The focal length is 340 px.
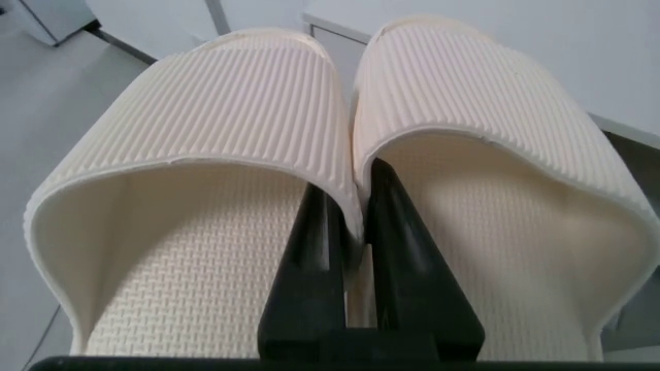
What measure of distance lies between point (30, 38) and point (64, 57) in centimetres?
20.8

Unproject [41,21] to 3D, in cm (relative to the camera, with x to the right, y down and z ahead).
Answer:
(-129.0, -73.7, 152.0)

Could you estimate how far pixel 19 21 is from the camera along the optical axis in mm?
1559

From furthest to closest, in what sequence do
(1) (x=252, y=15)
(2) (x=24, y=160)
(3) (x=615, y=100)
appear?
(2) (x=24, y=160), (1) (x=252, y=15), (3) (x=615, y=100)

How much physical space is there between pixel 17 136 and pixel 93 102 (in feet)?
1.070

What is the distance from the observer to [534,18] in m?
0.309

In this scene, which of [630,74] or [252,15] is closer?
[630,74]

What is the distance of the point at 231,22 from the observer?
0.999m

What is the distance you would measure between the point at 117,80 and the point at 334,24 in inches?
66.90

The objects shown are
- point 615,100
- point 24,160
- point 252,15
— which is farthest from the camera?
point 24,160

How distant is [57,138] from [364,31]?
1.668 metres

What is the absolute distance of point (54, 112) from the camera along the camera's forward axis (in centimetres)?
151.7

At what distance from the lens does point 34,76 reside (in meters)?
1.580

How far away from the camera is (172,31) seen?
1269mm

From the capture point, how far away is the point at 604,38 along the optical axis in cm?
28.6

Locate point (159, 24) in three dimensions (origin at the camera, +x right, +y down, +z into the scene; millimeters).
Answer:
(-643, -614, 1289)

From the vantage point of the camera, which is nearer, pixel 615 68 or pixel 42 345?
pixel 615 68

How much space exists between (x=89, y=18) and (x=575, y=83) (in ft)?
6.846

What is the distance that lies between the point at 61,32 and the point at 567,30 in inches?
80.74

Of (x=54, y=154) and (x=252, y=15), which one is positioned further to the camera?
(x=54, y=154)

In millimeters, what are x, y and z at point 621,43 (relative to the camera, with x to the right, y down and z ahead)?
(250, -118, 281)

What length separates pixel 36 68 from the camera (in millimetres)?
1596

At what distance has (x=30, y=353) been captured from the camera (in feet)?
3.583
